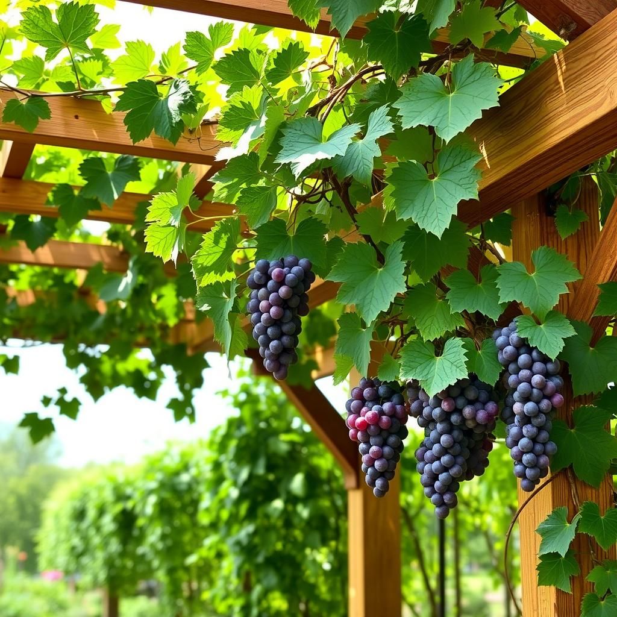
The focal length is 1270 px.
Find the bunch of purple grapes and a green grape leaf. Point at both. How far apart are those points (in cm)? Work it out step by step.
Bunch of purple grapes: at (529, 404), depth ≈ 150.3 cm
Green grape leaf: at (450, 100), depth ≈ 150.2 cm
Gap across the image ≈ 37.1 cm
Depth gap = 150.3 - 150.2 = 0.1 cm
Straight-line distance = √(gap across the image² + depth gap²) = √(37.1² + 0.1²) = 37.1 cm
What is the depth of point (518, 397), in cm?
151.1
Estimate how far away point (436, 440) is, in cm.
155.3
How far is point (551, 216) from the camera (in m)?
1.744
